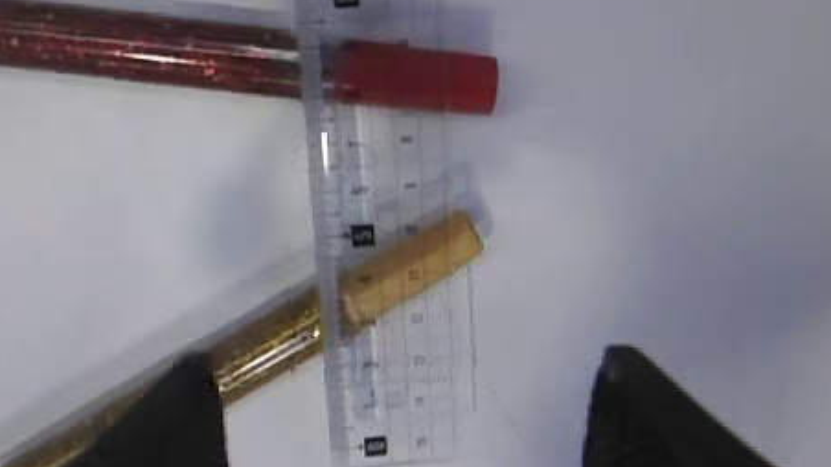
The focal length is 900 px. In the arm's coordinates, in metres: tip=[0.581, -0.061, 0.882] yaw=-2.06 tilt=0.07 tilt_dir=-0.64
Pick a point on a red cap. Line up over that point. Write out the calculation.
Red cap: at (381, 74)
Spot straight below the gripper: (392, 165)
Offset right in the image ≈ -0.003 m
Offset up in the image ≈ 0.022 m
Image right, in the arm's axes = (cos(yaw), sin(yaw)) = (cos(-2.06), sin(-2.06)) = (-0.470, -0.883)
Image up, in the arm's axes = (-sin(yaw), cos(yaw)) = (0.883, -0.470)
Move = offset right × image right + offset up × image up = -0.003 × (-0.470, -0.883) + 0.022 × (0.883, -0.470) = (0.021, -0.008) m
Goal = tip + move = (0.581, -0.061) + (0.021, -0.008) = (0.602, -0.069) m
Length of the move = √(0.021² + (-0.008)²) = 0.022 m
Lined up already (within 0.02 m)? 0.022 ≥ 0.02, so no
